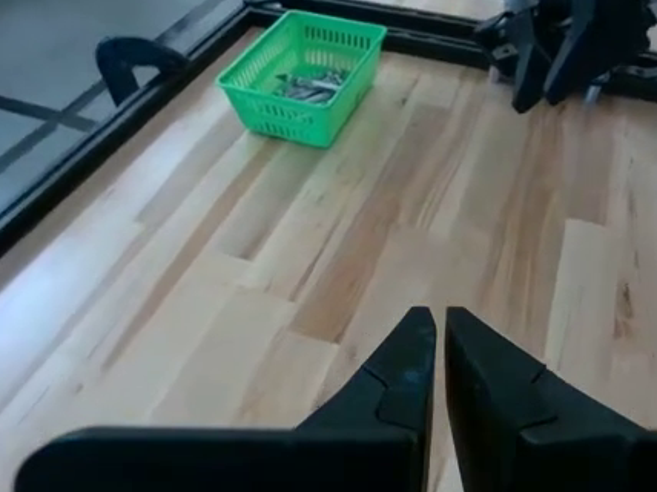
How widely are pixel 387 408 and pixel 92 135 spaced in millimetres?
494

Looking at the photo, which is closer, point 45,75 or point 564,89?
point 564,89

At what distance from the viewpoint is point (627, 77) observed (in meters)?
0.48

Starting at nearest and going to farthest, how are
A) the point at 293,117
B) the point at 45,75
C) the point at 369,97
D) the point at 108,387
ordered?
the point at 108,387
the point at 293,117
the point at 369,97
the point at 45,75

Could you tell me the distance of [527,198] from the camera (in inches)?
16.21

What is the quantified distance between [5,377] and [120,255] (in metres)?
0.11

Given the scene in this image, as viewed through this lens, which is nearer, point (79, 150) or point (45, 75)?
point (79, 150)

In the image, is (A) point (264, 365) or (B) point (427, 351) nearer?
(B) point (427, 351)

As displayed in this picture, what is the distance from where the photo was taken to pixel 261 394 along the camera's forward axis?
32.3cm

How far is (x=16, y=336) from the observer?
1.215 feet

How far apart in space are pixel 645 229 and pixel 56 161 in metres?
0.51

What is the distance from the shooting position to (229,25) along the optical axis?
0.61m

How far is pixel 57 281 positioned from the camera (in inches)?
15.75

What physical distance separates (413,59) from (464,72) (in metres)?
0.06

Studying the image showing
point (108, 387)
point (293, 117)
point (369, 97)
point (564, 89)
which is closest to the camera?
point (564, 89)

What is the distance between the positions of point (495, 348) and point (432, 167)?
0.38m

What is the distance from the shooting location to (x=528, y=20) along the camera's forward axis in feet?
1.16

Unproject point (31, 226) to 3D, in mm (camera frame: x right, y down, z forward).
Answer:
(-239, -16, 438)

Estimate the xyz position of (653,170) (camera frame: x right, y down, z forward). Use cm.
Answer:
(29.9, -7.0, 42.1)

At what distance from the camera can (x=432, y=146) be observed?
1.527 feet

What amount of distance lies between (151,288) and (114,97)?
0.979ft

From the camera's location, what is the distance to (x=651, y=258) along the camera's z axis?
14.15 inches

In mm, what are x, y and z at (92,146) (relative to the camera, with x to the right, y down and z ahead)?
(-209, -90, 476)
